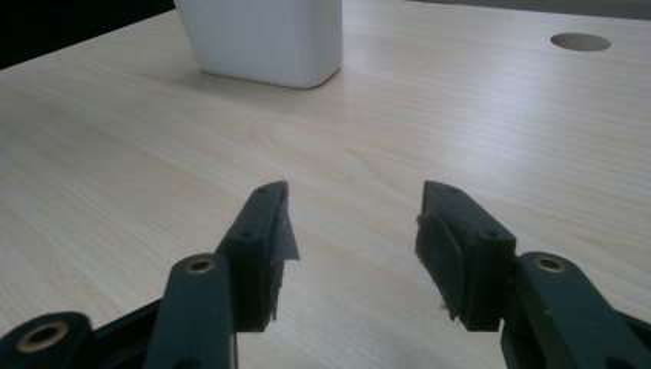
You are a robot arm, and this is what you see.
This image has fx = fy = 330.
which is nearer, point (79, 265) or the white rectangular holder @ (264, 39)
point (79, 265)

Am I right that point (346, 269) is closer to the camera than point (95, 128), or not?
yes

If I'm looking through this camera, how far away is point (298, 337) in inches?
approx. 5.3 inches

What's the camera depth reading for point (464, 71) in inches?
approx. 11.1 inches

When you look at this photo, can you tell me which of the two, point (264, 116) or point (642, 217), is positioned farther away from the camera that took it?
point (264, 116)

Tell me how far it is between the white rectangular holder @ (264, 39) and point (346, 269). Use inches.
approx. 7.7 inches

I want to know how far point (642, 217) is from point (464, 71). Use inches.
approx. 6.6 inches

